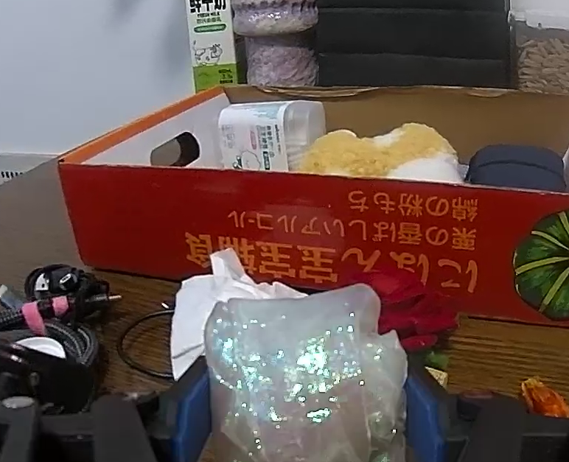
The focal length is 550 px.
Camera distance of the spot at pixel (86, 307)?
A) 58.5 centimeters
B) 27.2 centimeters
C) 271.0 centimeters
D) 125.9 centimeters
B
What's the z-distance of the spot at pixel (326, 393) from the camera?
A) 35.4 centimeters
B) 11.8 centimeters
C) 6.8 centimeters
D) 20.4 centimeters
B
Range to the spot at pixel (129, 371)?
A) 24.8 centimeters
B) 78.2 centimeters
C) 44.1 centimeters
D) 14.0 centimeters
A
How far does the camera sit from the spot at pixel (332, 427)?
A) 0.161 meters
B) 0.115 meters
B
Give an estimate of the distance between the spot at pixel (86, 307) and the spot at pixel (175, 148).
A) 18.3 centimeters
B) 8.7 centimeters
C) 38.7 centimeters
A
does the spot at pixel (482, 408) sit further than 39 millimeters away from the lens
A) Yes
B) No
A
